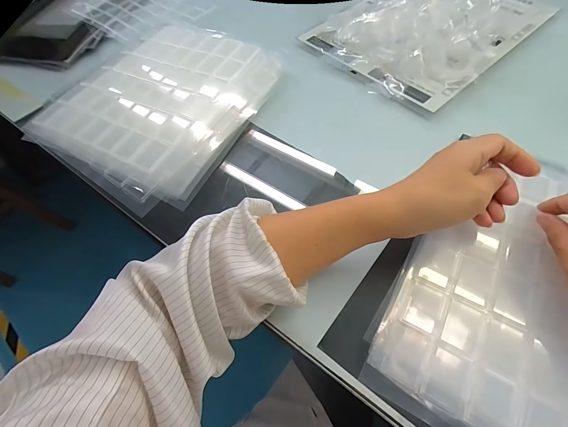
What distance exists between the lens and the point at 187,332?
196mm

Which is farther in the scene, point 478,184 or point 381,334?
point 381,334

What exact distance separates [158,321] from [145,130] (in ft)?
0.791

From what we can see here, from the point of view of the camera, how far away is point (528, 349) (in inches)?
8.43

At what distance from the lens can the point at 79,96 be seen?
39.2 cm

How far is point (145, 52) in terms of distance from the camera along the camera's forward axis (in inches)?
17.12

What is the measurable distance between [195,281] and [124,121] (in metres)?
0.278

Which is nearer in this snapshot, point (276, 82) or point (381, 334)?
point (381, 334)

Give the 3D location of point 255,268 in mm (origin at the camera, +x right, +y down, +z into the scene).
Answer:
(-21, 40, 205)

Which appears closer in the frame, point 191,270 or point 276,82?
point 191,270

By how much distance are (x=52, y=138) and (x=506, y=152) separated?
1.616 feet

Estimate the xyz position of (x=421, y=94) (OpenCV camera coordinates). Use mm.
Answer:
(191, -166, 388)

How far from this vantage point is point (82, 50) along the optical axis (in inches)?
19.89

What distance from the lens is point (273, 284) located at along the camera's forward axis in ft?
0.669

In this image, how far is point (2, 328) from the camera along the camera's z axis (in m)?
1.187

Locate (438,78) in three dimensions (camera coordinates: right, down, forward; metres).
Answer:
(0.217, -0.190, 0.393)

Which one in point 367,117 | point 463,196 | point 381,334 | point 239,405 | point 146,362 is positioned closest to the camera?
point 146,362

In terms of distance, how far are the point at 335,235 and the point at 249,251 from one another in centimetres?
6.7

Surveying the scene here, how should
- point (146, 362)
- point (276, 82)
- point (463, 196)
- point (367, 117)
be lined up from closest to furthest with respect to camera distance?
point (146, 362) → point (463, 196) → point (367, 117) → point (276, 82)

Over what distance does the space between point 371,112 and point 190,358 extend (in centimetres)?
35.8

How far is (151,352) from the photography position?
175 mm

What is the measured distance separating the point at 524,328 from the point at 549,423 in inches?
2.42

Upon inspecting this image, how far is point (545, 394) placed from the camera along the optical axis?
201mm
